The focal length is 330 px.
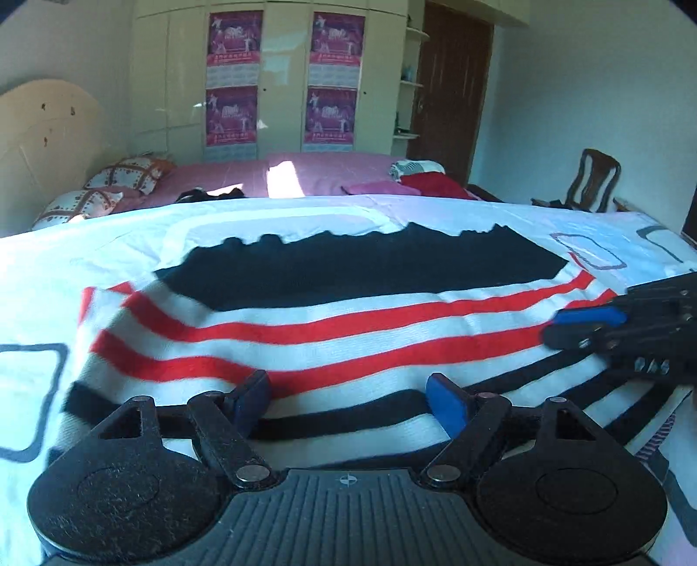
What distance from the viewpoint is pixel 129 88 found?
1.599m

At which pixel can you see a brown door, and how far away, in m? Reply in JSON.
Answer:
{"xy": [453, 82], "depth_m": 2.619}

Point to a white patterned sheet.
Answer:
(39,270)

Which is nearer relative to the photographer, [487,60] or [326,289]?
[326,289]

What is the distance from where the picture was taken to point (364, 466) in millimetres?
126

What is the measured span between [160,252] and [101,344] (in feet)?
0.580

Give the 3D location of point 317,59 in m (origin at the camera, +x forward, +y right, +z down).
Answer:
(1.921, -0.242, -1.788)

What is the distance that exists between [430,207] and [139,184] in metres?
1.464

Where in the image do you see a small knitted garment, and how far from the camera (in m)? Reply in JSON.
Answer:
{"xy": [340, 314], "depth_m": 0.200}

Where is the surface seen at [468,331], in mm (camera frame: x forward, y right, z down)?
(190, 72, 19)

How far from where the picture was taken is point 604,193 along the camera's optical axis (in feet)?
5.873

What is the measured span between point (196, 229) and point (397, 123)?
296.2cm

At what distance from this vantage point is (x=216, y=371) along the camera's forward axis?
15.3cm

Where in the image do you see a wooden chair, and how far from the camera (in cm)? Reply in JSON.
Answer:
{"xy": [592, 178], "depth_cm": 185.3}

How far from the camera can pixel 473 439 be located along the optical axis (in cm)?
7.2

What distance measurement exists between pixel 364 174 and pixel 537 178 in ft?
6.659

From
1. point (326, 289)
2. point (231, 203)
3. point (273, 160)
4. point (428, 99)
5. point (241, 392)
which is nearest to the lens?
point (241, 392)

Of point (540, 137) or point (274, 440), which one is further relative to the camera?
point (540, 137)

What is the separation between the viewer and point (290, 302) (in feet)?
0.690

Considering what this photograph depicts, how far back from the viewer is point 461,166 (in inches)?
126.91

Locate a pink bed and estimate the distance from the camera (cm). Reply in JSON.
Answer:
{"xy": [304, 173], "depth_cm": 137.3}

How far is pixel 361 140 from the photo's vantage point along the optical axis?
7.917ft
